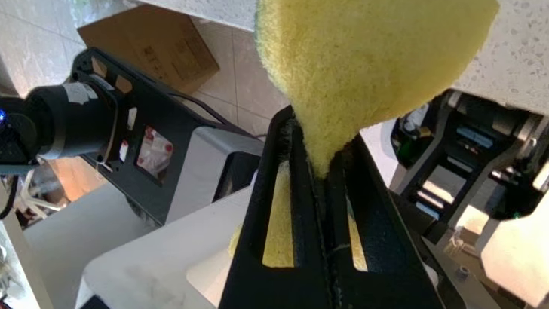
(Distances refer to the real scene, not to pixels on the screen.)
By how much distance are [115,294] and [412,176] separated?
78.1 centimetres

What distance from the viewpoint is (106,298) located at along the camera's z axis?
27.7 cm

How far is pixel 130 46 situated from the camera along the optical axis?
59.51 inches

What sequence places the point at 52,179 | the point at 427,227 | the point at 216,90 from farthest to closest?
the point at 52,179
the point at 216,90
the point at 427,227

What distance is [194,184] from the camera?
531mm

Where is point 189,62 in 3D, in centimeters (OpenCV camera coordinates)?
(-29.3, -31.7, 165.4)

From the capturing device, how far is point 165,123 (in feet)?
1.81

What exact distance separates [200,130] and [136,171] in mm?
123

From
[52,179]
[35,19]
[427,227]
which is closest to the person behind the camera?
[427,227]

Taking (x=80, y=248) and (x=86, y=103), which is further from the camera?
(x=80, y=248)

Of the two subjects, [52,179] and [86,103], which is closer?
[86,103]

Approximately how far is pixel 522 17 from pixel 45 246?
76.87 inches

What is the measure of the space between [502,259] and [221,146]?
2.695ft

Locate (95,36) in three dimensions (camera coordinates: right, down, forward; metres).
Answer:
(-0.539, -0.354, 1.436)

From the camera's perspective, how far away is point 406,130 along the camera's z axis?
1.09m

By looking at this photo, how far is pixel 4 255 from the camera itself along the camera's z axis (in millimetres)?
1406

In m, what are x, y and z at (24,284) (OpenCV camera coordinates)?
(-0.737, 0.382, 1.419)

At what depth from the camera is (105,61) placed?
1.942ft

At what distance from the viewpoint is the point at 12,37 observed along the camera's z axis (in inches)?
104.27

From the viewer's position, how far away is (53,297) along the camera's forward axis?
1.67m

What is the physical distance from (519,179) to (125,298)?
38.99 inches

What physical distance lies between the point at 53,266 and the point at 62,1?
45.26 inches
